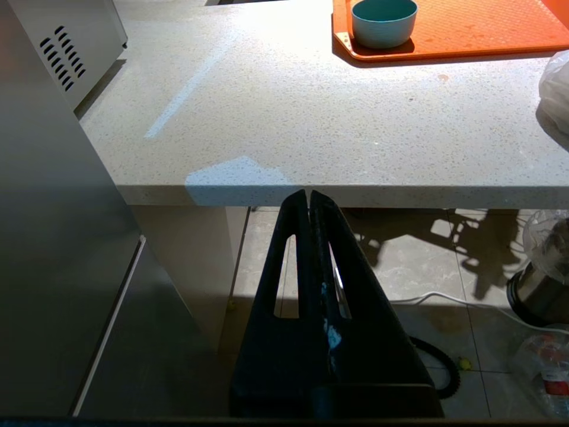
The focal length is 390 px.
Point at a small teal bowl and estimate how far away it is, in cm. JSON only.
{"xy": [376, 33], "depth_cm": 62.9}
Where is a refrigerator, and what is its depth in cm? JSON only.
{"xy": [46, 331], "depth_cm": 31.4}
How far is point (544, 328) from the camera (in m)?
1.027
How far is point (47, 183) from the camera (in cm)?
31.8
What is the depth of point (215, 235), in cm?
106.5
